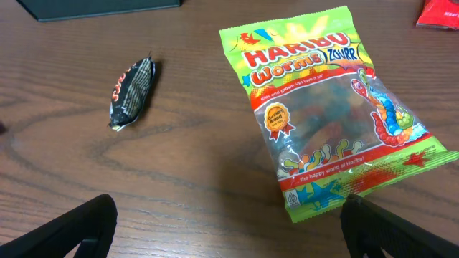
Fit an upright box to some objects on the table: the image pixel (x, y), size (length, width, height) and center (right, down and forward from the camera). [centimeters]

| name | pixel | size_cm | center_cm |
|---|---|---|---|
| black wrapped candy | [129, 94] | [7.5, 2.5, 2.6] | [-9.2, -3.2, 22.3] |

